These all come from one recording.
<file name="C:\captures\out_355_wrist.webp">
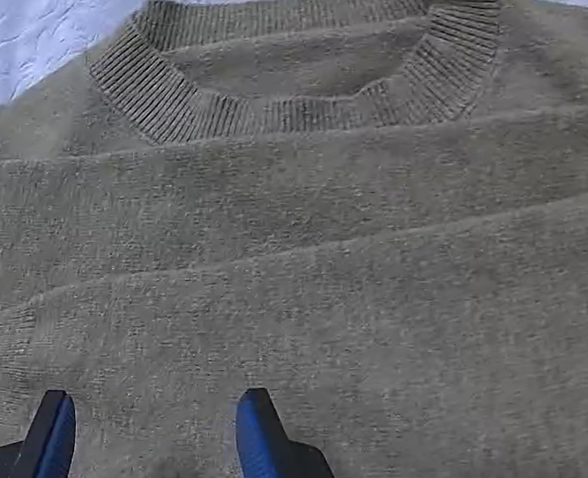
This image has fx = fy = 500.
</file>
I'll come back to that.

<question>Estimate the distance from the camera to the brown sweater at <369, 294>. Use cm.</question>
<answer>13.4</answer>
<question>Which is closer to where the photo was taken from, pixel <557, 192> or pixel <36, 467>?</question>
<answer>pixel <36, 467></answer>
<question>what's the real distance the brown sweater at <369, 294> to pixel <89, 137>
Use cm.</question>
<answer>11.5</answer>
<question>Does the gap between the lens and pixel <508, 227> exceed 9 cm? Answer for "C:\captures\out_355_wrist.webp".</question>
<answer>Yes.</answer>
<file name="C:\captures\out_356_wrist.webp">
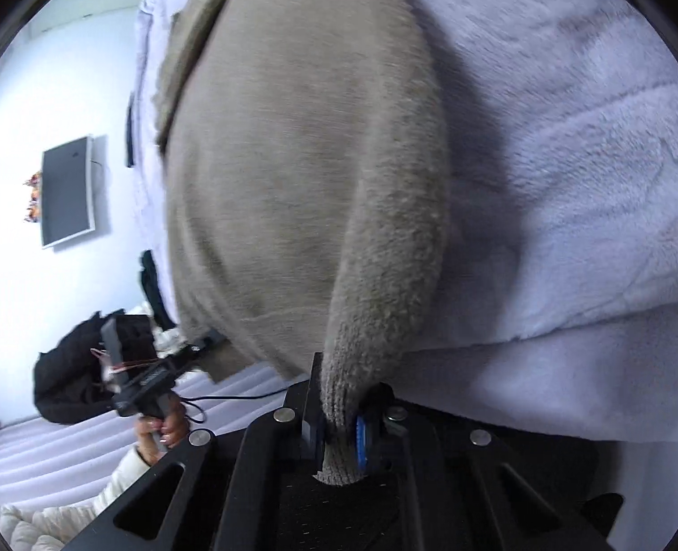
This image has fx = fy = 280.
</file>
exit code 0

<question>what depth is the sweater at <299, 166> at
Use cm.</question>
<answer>8.7</answer>
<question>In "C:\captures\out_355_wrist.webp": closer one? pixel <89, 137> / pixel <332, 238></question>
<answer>pixel <332, 238></answer>
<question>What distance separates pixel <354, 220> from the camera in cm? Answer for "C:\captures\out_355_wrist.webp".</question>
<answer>14.1</answer>
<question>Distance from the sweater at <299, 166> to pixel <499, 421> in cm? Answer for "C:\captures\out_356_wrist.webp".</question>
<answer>12.1</answer>
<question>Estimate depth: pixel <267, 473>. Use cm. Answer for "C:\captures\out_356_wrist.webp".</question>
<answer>5.0</answer>
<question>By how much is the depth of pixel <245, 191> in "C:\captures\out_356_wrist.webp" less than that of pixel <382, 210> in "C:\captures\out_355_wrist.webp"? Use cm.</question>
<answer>2.6</answer>
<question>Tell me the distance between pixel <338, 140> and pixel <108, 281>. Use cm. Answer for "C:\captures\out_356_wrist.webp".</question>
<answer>160.7</answer>
